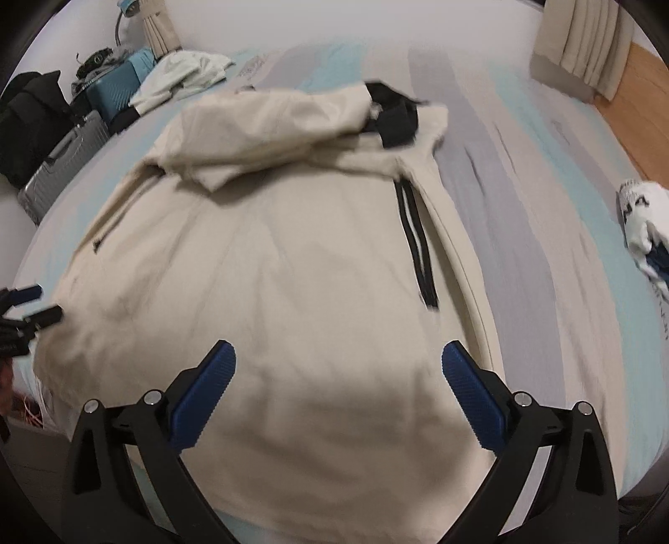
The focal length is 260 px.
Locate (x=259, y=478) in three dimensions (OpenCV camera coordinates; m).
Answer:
(-0.058, 0.149, 0.135)

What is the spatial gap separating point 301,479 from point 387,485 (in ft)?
0.197

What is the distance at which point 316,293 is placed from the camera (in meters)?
0.201

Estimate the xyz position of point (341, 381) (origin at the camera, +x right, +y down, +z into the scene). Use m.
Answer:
(0.001, 0.077, 0.172)

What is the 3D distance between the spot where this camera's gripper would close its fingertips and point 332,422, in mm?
73

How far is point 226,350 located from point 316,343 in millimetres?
92

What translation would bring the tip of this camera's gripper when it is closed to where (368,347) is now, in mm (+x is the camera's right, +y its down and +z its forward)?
(20, 18, 53)

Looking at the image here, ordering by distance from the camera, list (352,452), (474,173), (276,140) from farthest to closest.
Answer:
(474,173) → (276,140) → (352,452)

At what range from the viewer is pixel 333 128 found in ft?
0.807

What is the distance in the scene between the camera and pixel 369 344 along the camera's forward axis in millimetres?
183

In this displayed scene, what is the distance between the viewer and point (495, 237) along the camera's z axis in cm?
25.3

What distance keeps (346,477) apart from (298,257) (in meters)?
0.178

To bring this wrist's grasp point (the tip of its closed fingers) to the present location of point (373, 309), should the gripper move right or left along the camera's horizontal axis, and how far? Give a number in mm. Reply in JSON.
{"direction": "right", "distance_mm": 24}

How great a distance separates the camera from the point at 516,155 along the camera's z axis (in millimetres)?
359

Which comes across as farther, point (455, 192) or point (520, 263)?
point (455, 192)

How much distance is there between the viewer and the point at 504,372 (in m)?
0.180

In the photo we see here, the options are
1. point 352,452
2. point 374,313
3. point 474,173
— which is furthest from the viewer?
point 474,173

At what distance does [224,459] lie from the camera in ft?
0.463

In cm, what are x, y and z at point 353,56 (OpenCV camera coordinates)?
(4.6, -71.7, 63.1)

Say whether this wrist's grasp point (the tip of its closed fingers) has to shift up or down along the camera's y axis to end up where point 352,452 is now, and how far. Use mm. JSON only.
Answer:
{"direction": "down", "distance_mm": 88}

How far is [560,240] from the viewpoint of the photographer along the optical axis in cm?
25.0

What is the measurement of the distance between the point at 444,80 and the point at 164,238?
0.768m

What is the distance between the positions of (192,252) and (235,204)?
7.2 cm

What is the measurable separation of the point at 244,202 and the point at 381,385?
0.228 meters

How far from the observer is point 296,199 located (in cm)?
25.3

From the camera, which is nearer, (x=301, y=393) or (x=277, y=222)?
(x=301, y=393)

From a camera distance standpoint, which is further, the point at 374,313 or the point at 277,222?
the point at 277,222
